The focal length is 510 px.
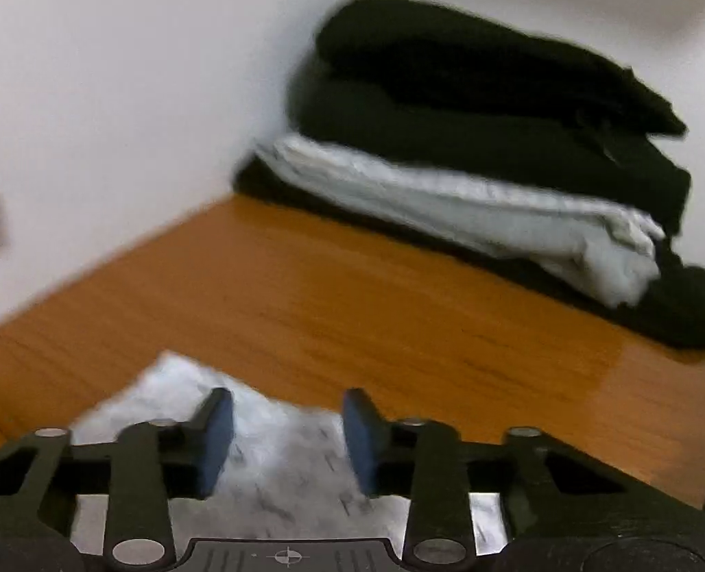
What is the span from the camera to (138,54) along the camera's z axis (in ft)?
0.870

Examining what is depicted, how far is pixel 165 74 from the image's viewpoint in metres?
0.295

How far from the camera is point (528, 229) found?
357mm

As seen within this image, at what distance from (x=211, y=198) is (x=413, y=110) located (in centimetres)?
17.4

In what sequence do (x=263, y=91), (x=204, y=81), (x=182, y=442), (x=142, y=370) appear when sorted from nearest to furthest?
(x=182, y=442), (x=142, y=370), (x=204, y=81), (x=263, y=91)

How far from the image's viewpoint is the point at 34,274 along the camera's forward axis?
0.242 metres

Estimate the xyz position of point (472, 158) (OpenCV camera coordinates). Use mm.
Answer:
(92, -95, 375)

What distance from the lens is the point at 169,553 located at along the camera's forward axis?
57 millimetres

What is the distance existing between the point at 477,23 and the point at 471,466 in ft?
1.182

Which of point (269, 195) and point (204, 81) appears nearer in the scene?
point (204, 81)

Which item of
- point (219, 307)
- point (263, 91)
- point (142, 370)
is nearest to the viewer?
point (142, 370)

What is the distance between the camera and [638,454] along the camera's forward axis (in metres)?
0.230

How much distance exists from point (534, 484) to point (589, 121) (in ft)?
1.120

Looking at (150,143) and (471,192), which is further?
(471,192)

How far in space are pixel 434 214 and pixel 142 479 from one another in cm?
32.8

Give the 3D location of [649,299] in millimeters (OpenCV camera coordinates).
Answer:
(228, 11, 347)

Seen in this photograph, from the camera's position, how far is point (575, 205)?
13.80 inches

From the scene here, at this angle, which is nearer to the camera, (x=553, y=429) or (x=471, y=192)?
(x=553, y=429)

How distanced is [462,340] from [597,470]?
218 millimetres

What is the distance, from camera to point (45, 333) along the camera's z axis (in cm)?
23.9

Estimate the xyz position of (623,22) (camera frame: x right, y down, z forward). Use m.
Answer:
(0.346, -0.318, 0.511)

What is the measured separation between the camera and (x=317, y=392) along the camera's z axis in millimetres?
244

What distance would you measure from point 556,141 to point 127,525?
1.203ft
